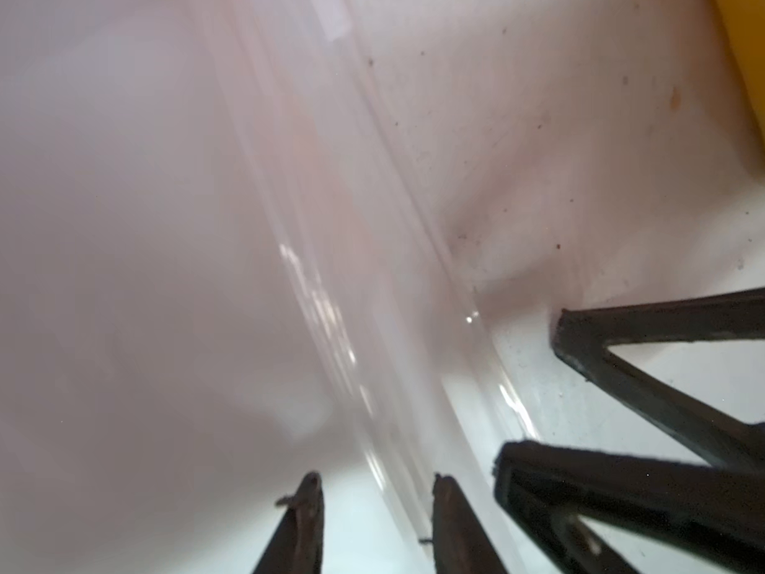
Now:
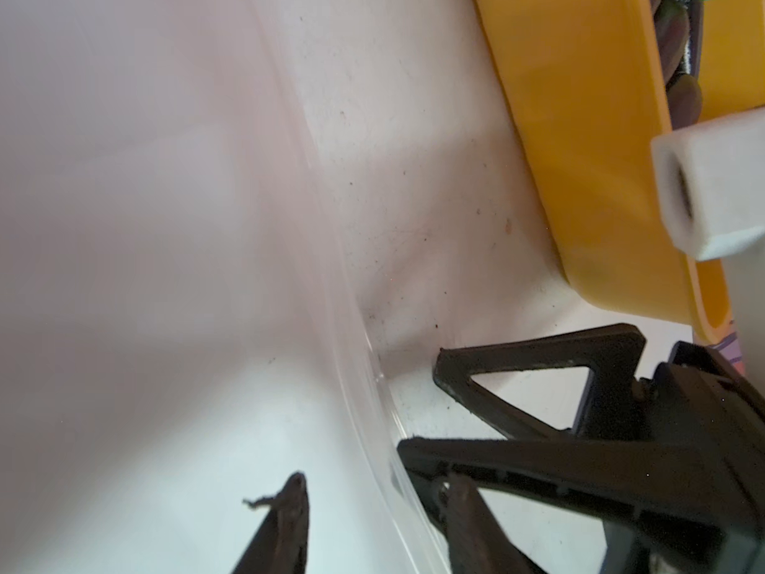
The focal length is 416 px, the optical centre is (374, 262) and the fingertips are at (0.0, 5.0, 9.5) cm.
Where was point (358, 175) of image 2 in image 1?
[432, 40]
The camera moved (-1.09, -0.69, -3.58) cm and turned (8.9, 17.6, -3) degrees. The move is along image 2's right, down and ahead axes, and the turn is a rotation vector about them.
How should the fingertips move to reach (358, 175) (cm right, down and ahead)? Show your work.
In image 1: (432, 40)
Lens distortion: small
Corrected for the turn = (432, 40) rotated by (-8.9, -17.6, 3) degrees = (313, 117)
Shift in y = 117 - 175 = -58 px
Pixels from centre = 117 - 262 = -145 px
Depth = (focal length × move down - pixels from centre × move ahead) / shift = (416 × (-0.69) - (-145) × (-3.58)) / (-58) = (-287.04 - 519.1) / (-58) = -806.14 / (-58) = 13.9 cm
Right of the camera ≈ -0.6 cm
Down from the camera ≈ -2.7 cm
From the fingertips = (right, down, depth) - fingertips = (-0.6, -2.7, 13.9) - (0.0, 5.0, 9.5) = (-0.6, -7.7, 4.4) cm
Would the fingertips close on that exact spot? no
